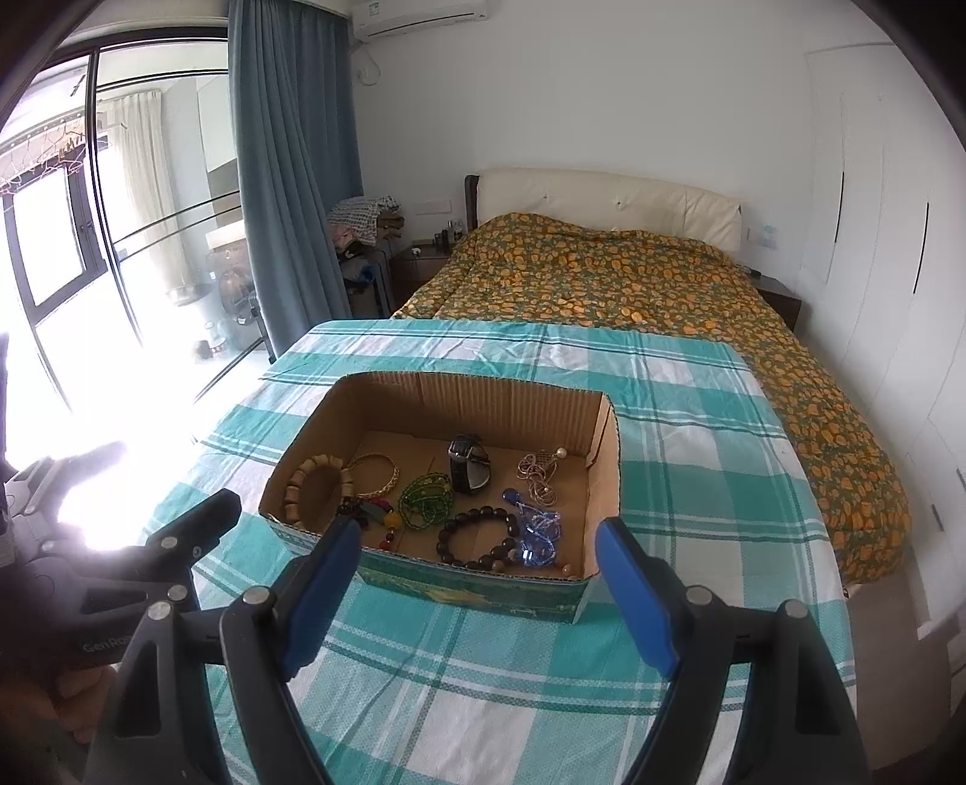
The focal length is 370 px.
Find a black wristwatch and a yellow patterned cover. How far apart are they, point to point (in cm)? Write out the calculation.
Black wristwatch: pixel (468, 456), depth ≈ 34.7 cm
Yellow patterned cover: pixel (521, 268), depth ≈ 175.8 cm
Difference across the image ≈ 82.5 cm
Depth difference = 175.8 - 34.7 = 141.1 cm
Straight-line distance = sqrt(difference across the image^2 + depth difference^2) = sqrt(82.5^2 + 141.1^2) = 163.4 cm
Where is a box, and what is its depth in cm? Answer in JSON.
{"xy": [407, 418], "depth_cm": 43.0}
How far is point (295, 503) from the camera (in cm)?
31.4
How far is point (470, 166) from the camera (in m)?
1.985
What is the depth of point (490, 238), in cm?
188.8
